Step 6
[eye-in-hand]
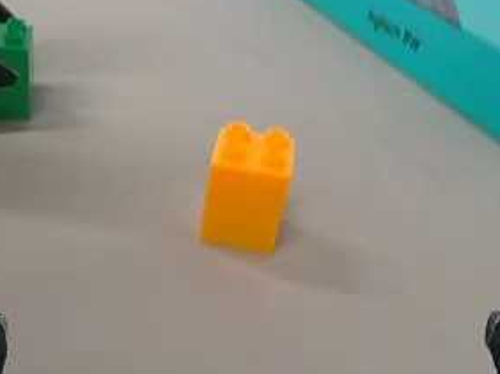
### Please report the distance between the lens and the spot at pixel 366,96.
43.3 cm

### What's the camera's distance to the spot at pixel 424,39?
45.2 cm

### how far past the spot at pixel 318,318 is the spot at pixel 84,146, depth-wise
7.0 cm

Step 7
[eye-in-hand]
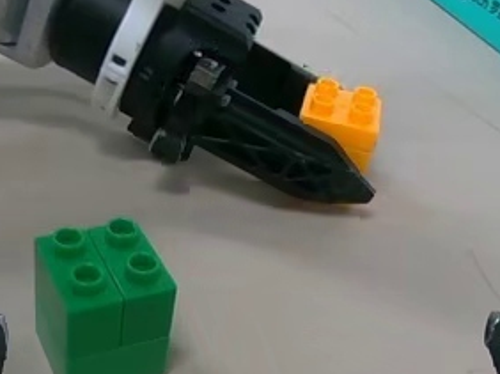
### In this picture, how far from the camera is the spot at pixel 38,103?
30.5 cm

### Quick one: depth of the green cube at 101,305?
17.2 cm

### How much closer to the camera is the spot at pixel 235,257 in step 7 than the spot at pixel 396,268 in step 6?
3.7 cm

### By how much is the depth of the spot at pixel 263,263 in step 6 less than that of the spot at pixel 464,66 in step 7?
17.0 cm

